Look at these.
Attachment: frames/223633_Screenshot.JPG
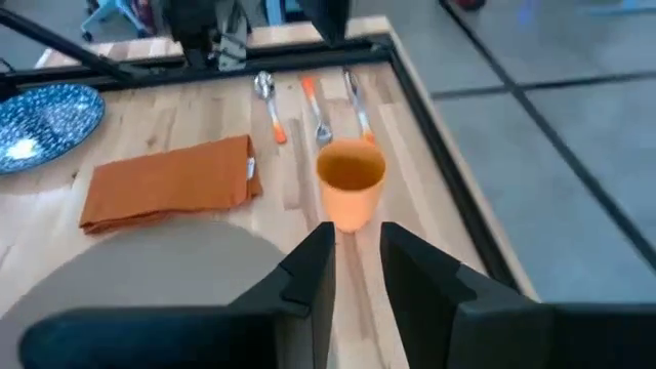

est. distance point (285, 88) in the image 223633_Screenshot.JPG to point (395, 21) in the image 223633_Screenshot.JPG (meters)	2.36
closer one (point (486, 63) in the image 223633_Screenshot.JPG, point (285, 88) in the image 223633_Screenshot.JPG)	point (285, 88) in the image 223633_Screenshot.JPG
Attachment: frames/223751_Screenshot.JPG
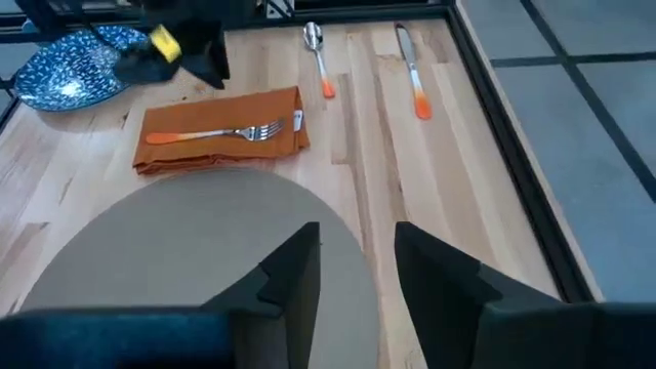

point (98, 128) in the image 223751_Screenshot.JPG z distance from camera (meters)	0.50
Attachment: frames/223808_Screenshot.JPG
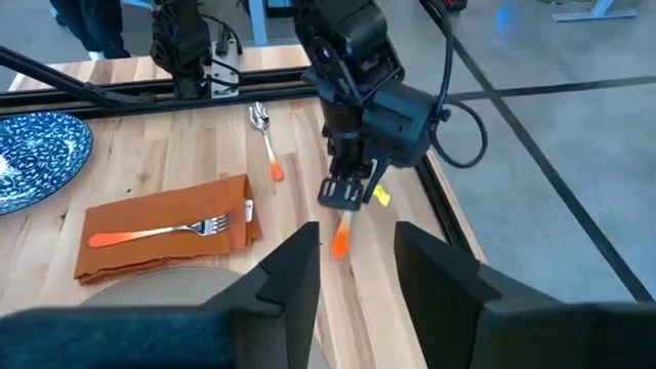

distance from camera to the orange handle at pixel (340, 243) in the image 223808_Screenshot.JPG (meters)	0.45
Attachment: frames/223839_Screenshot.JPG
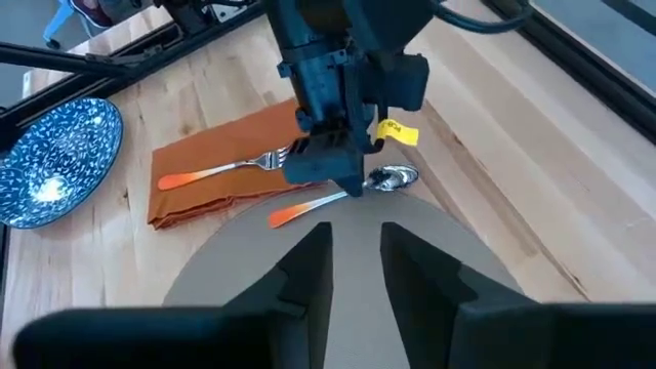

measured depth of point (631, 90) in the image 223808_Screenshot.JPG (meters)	2.17
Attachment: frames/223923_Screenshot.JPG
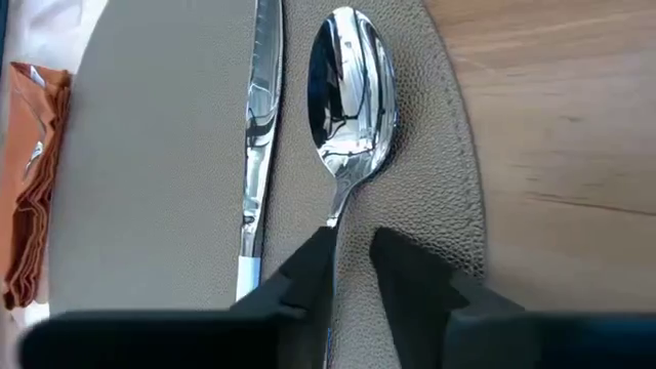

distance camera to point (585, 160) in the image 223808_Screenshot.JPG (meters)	1.78
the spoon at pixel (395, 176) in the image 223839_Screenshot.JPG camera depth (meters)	0.36
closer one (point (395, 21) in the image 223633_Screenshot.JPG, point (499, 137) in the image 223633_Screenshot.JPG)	point (499, 137) in the image 223633_Screenshot.JPG
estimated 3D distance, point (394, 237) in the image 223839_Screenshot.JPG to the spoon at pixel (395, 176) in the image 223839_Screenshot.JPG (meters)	0.27
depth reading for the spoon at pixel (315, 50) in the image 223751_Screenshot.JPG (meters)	0.58
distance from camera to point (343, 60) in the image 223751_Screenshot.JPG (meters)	0.56
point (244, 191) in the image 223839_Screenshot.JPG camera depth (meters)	0.38
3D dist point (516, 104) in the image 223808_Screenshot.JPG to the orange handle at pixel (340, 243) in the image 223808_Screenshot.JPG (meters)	2.07
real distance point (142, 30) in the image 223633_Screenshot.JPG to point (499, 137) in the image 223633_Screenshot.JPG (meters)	2.56
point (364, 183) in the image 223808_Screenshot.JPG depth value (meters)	0.48
